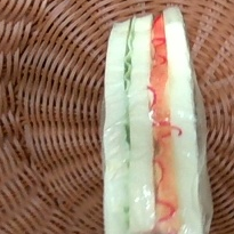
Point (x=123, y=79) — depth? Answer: 25.4 centimeters
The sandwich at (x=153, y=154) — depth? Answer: 22.5 centimeters
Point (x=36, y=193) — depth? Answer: 33.7 centimeters
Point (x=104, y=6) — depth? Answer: 30.5 centimeters
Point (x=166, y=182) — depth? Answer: 21.8 centimeters
